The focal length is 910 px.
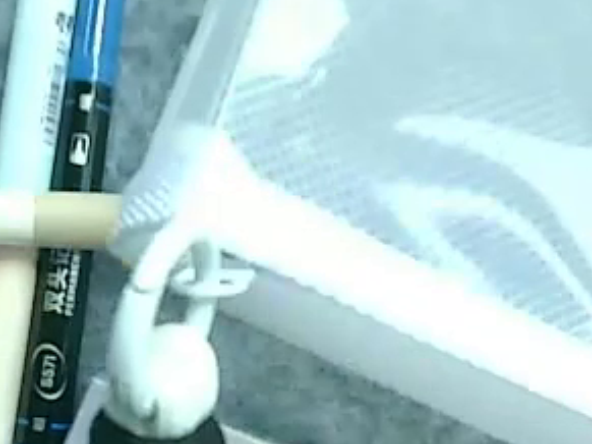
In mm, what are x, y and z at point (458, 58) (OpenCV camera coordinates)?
(33, -34, 202)

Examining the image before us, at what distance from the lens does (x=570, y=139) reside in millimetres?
205

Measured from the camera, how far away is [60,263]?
18.2 cm

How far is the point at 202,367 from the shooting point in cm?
11.0

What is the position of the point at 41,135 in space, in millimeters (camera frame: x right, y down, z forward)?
(-51, -18, 184)

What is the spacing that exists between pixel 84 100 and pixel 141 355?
0.094m

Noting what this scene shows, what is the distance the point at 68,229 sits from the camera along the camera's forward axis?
174 millimetres

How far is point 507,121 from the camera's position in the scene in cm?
20.3

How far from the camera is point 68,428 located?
0.179 m

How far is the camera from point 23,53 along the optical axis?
185 millimetres

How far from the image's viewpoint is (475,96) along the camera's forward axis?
201 mm

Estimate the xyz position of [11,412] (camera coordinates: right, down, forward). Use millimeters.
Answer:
(-57, 38, 178)

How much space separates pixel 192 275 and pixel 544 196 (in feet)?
0.353

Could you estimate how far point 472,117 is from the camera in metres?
0.201
